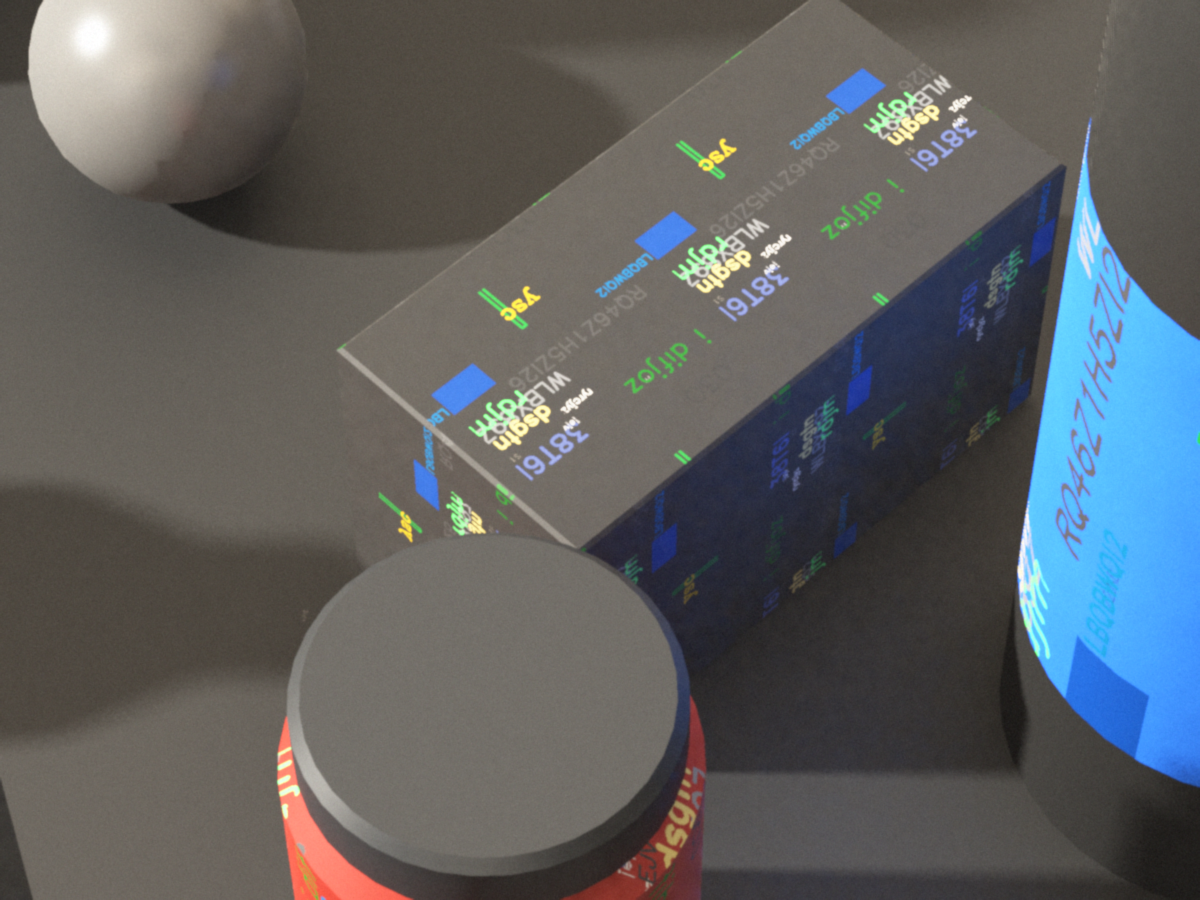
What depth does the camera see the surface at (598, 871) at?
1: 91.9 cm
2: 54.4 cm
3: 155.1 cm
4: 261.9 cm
2
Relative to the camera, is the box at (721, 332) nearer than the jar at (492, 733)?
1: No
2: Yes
1
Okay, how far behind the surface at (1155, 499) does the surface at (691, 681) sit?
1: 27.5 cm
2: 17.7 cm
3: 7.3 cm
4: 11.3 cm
4
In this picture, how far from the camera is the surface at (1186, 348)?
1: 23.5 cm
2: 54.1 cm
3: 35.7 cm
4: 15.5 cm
2
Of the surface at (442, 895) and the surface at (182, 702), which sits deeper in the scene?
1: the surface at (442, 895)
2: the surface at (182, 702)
2
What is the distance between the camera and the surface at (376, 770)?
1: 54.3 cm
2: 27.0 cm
1
